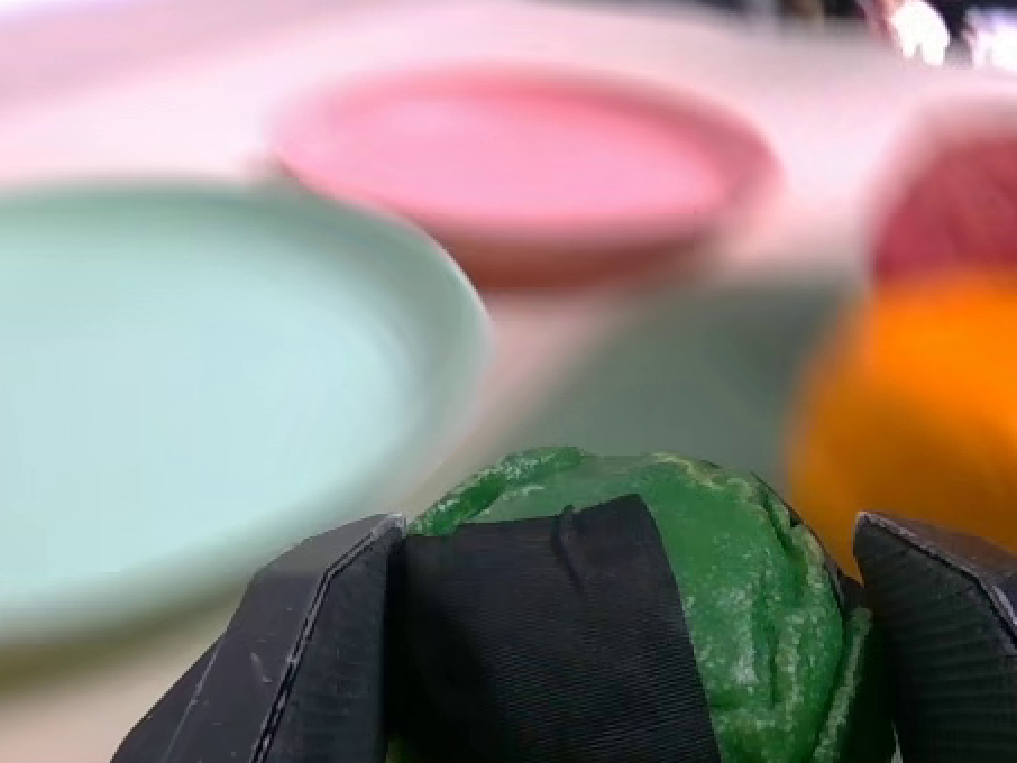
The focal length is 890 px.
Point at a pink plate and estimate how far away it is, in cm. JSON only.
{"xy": [427, 138], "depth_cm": 39.1}
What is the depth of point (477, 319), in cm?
22.4
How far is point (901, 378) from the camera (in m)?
0.140
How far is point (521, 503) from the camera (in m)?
0.095
